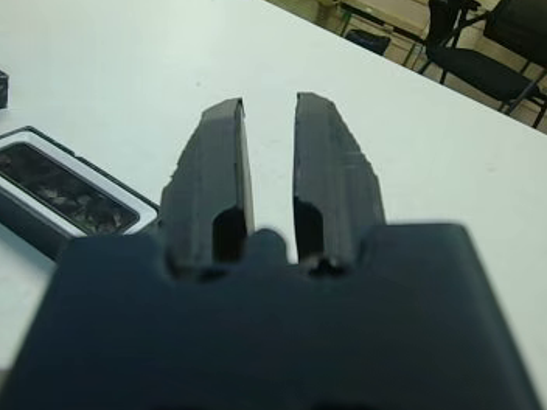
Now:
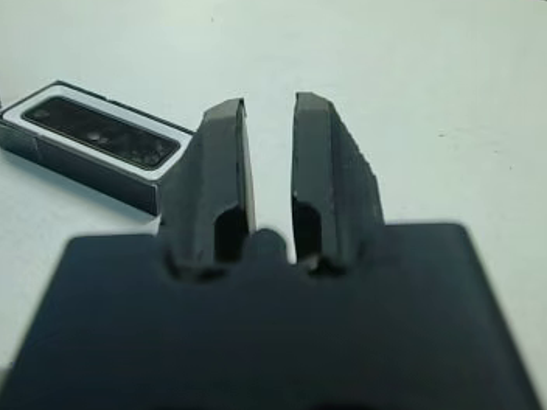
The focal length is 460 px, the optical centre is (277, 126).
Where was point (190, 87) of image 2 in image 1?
[161, 152]
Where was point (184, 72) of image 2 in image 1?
[158, 135]
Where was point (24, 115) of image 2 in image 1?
out of view
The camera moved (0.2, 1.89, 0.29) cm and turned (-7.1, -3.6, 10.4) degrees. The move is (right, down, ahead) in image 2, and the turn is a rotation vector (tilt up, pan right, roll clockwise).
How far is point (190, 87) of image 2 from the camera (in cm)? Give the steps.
Match in image 1: (161, 152)
Lens distortion: small
Corrected for the turn = (161, 152) rotated by (7.1, 3.6, -10.4) degrees = (193, 113)
Parallax in y = 113 - 87 = 26 px
Pixels from centre = 113 - 126 = -13 px
Depth = (focal length * move down - pixels from centre * move ahead) / parallax = (460 * 1.89 - (-13) * 0.29) / 26 = (869.4 - (-3.77)) / 26 = 873.17 / 26 = 33.6 cm
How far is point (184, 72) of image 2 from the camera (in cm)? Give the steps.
Match in image 1: (158, 135)
Lens distortion: small
Corrected for the turn = (158, 135) rotated by (7.1, 3.6, -10.4) degrees = (186, 97)
Parallax in y = 97 - 72 = 25 px
Pixels from centre = 97 - 126 = -29 px
Depth = (focal length * move down - pixels from centre * move ahead) / parallax = (460 * 1.89 - (-29) * 0.29) / 25 = (869.4 - (-8.41)) / 25 = 877.81 / 25 = 35.1 cm
